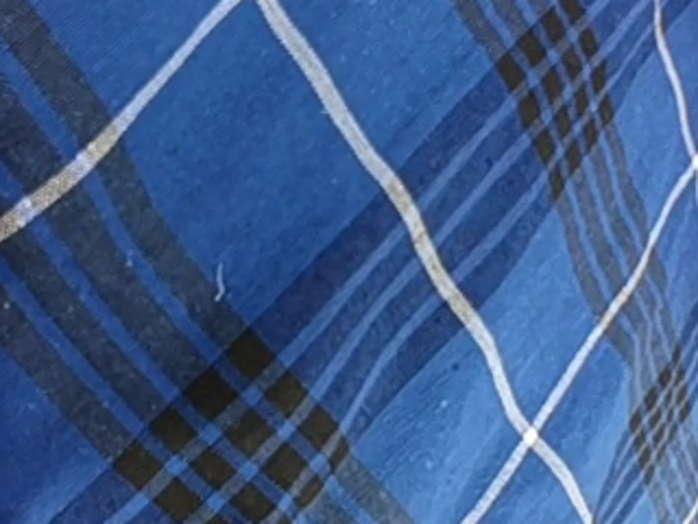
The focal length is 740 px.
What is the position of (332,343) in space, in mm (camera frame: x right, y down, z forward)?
(-3, 15, 136)

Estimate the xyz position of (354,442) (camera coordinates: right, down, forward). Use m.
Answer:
(0.001, 0.035, 0.144)

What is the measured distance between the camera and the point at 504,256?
0.529 ft

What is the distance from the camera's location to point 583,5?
0.164m

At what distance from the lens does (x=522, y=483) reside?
18.1 centimetres

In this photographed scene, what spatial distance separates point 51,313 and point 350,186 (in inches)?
2.24

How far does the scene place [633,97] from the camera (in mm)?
184

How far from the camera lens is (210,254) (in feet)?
0.387

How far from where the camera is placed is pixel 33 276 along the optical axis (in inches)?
3.92

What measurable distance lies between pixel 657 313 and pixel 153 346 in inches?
6.18

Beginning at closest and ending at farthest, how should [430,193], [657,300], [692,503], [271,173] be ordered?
[271,173], [430,193], [657,300], [692,503]

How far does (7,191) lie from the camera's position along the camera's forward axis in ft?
0.309

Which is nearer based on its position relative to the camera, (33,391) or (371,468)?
(33,391)

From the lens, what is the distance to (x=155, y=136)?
107 millimetres

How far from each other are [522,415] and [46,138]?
5.07 inches

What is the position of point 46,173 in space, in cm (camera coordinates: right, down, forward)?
(-4.2, -1.2, 9.7)

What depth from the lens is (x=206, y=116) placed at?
11.3 centimetres

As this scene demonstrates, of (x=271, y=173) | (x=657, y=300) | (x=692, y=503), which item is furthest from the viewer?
(x=692, y=503)

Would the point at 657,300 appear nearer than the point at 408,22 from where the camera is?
No

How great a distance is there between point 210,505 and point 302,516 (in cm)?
2.0

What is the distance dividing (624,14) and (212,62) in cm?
11.7
